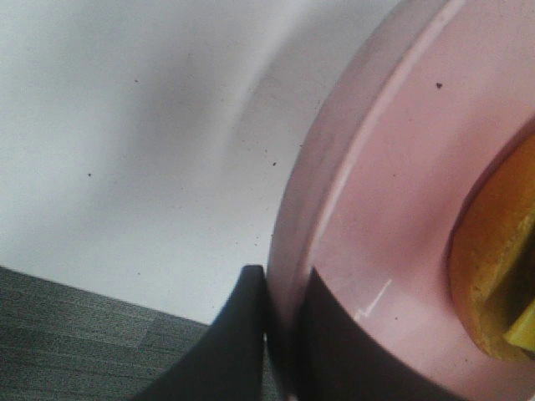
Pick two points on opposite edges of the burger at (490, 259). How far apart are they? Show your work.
Actual size: about 6.6 cm
Opposite edges: (490, 173), (490, 356)
Apparent size = 356 - 173 = 183 px
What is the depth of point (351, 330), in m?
0.08
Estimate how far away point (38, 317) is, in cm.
76.4
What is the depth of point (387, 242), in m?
0.14
